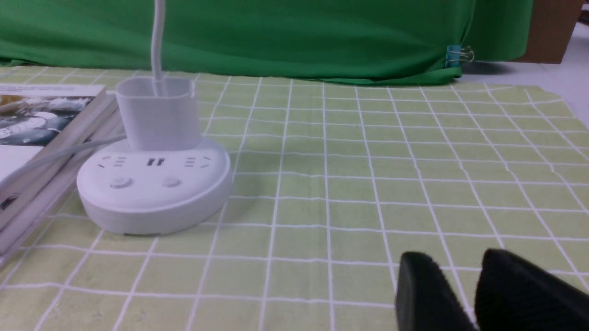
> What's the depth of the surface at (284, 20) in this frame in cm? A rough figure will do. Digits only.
64
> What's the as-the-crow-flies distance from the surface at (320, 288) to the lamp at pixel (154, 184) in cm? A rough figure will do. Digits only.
16
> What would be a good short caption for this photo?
White lamp base on a checked tabletop
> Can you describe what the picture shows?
A round white base with a cup-shaped holder and a thin stem, probably a desk lamp, stands beside some books or magazines on a greenish checked surface, with green fabric behind and dark gripper fingers at the lower right.
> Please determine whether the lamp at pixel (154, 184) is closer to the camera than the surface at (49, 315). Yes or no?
no
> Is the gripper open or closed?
Slightly open
